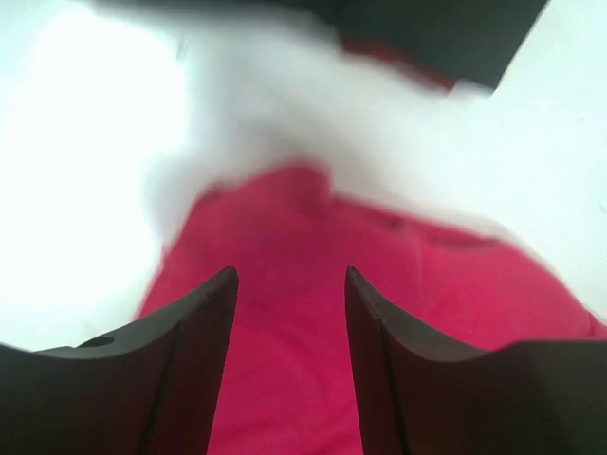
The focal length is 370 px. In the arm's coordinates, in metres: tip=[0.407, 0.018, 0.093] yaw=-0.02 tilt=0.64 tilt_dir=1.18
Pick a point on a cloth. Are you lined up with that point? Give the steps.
Cloth: at (291, 236)
Going straight down, the gripper lands at: (260, 224)
Gap right in the picture: about 0.018 m
Gap up in the picture: about -0.009 m
Picture right, in the arm's axes = (cos(yaw), sin(yaw)) = (cos(-0.02), sin(-0.02)) = (1.000, -0.020)
Picture up, in the arm's axes = (-sin(yaw), cos(yaw)) = (0.020, 1.000)
Move = gap right * picture right + gap up * picture up = 0.018 * (1.000, -0.020) + (-0.009) * (0.020, 1.000) = (0.018, -0.009) m
Target = tip + move = (0.407, 0.018) + (0.018, -0.009) = (0.425, 0.009) m
Distance to move = sqrt(0.018^2 + (-0.009)^2) = 0.02012 m
Lined up (within 0.02 m)? 0.02012 >= 0.02, so no
